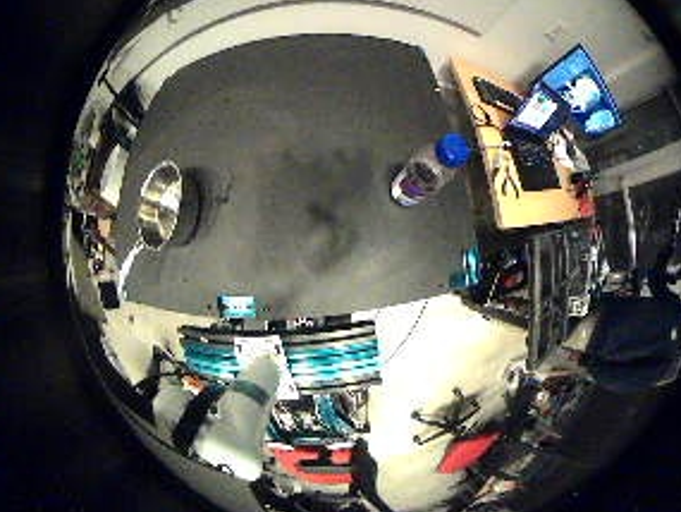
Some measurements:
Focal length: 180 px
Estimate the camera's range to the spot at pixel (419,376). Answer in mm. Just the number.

1206

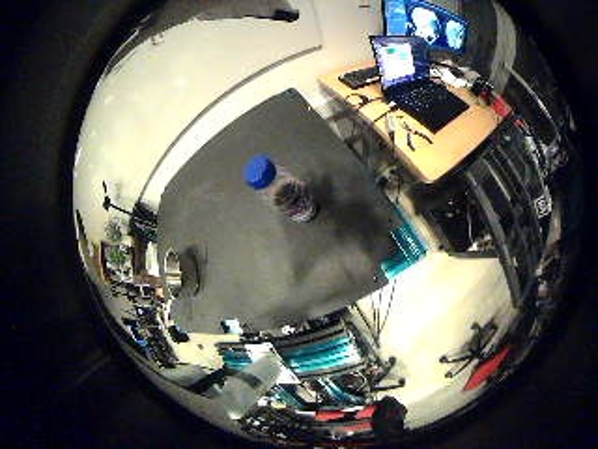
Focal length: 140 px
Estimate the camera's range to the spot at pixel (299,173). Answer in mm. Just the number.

393

